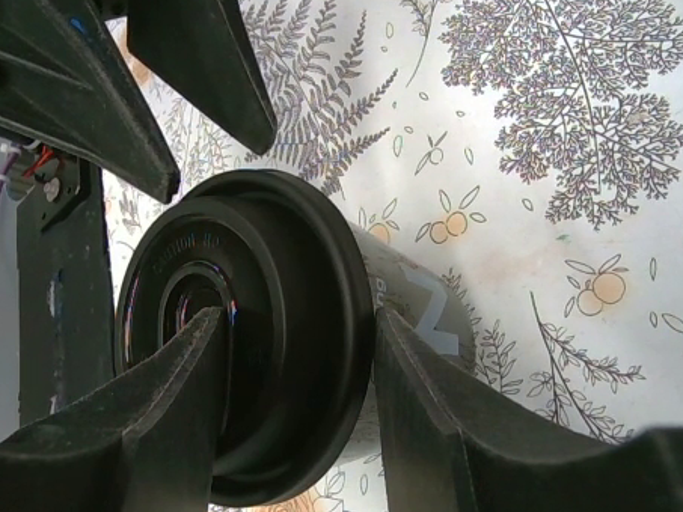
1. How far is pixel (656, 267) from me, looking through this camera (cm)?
Approximately 18.8 cm.
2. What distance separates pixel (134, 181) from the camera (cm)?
Approximately 17.0 cm.
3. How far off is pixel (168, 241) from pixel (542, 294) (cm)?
Approximately 12.7 cm.
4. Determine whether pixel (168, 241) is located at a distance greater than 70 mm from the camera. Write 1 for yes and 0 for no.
1
